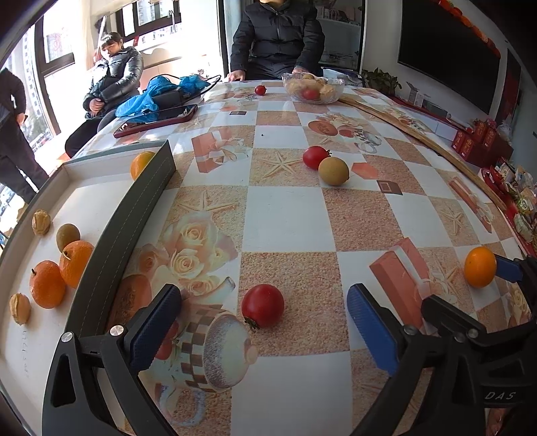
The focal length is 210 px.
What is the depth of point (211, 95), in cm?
38.3
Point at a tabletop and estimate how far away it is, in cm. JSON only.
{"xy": [289, 221], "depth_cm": 14.9}
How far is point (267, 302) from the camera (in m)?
0.10
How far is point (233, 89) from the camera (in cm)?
40.5
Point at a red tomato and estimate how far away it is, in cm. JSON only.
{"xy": [262, 305], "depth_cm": 9.3}
